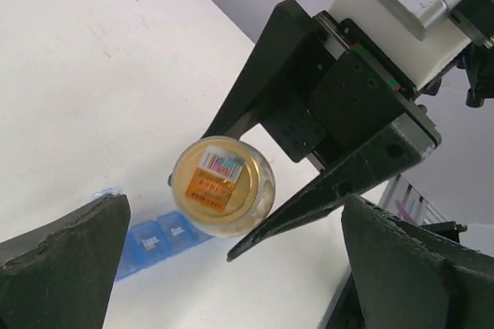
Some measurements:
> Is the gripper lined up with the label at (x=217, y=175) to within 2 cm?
yes
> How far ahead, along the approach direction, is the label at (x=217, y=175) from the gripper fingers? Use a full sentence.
Ignoring sideways offset, the label at (x=217, y=175) is ahead of the fingertips along the gripper's axis by 1.3 cm.
